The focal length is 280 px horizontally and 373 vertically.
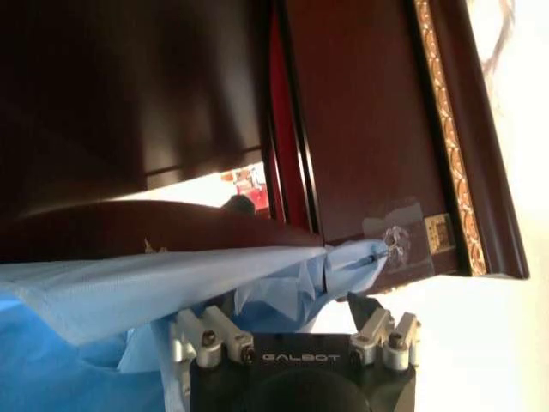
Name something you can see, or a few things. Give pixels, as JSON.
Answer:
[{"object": "garbage bag", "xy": [154, 287]}]

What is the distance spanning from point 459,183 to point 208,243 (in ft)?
0.779

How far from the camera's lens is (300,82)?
0.928 feet

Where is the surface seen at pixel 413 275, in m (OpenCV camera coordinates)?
(0.128, 0.047, 0.262)

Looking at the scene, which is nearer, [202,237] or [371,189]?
[202,237]

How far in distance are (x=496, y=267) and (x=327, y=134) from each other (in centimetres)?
18.0

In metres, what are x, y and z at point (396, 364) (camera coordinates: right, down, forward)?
(0.053, 0.052, 0.125)

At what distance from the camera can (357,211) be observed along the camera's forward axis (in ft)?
0.882

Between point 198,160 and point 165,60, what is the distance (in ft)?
2.106

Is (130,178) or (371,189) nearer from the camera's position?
(371,189)

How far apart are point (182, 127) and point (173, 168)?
368mm

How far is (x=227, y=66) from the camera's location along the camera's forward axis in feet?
2.303

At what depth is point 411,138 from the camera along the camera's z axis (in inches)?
11.07

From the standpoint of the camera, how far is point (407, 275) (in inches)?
10.31

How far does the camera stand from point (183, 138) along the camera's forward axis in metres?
1.011

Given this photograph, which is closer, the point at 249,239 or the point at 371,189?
the point at 249,239

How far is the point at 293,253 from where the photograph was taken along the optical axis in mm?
216

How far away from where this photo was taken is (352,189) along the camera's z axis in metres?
0.272
